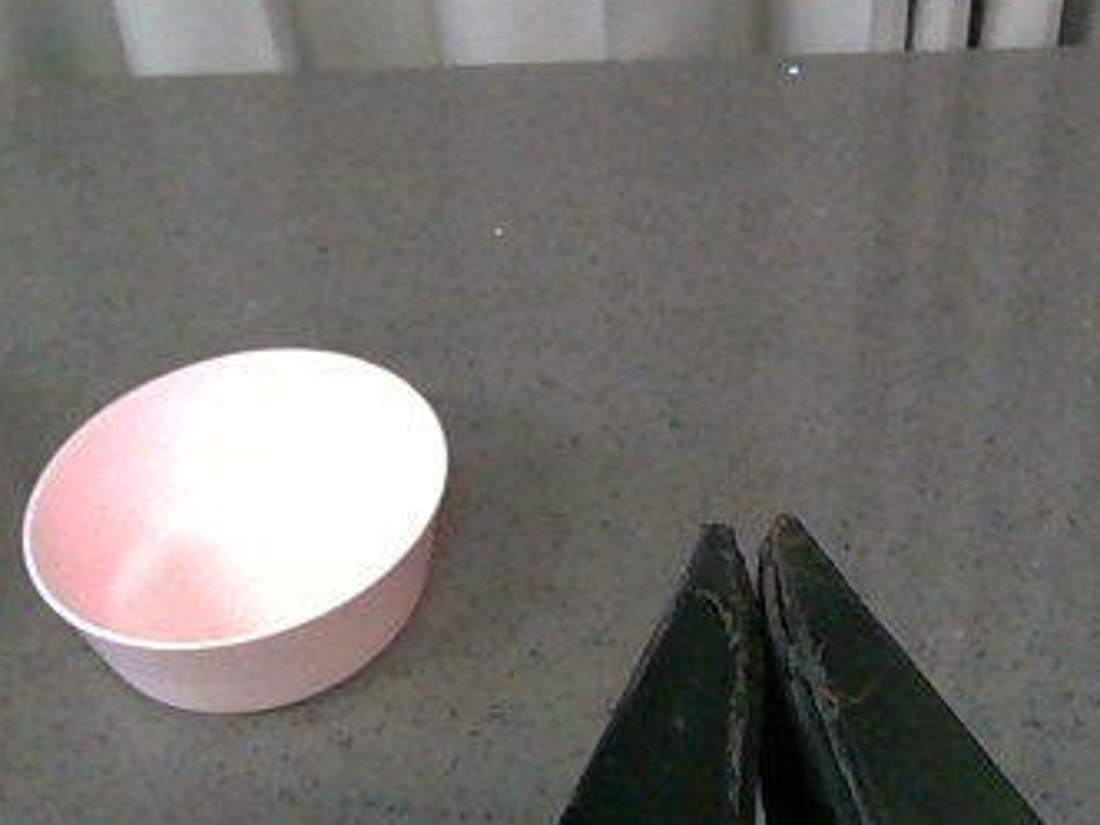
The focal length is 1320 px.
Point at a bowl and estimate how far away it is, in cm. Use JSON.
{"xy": [230, 528], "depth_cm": 43.0}
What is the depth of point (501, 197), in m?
0.619
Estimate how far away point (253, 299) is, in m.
0.548
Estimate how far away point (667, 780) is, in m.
0.071
